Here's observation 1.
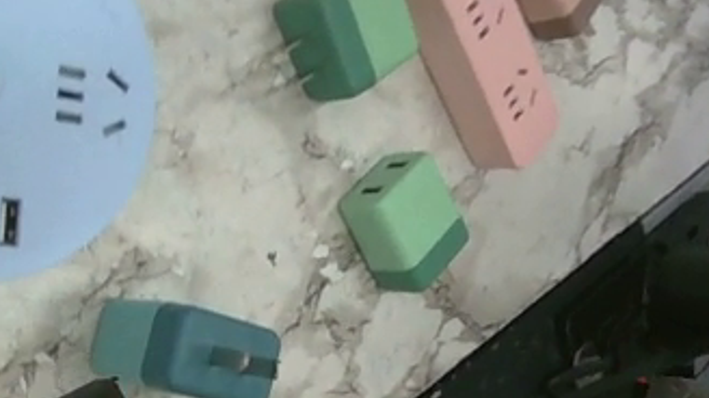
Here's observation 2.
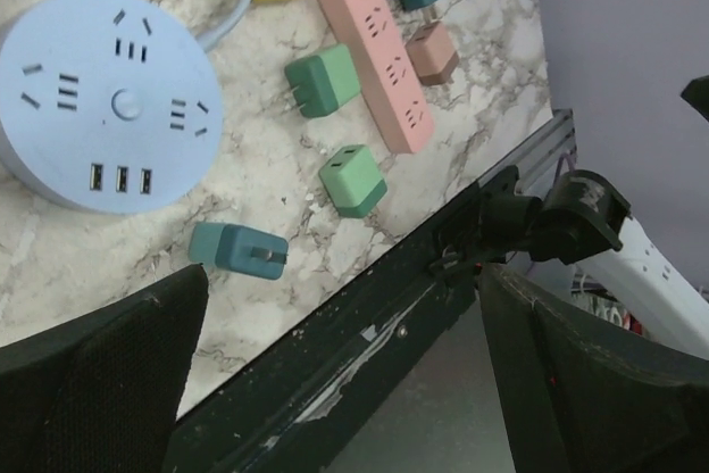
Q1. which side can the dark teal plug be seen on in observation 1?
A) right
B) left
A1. B) left

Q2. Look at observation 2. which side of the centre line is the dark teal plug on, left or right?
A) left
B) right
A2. A) left

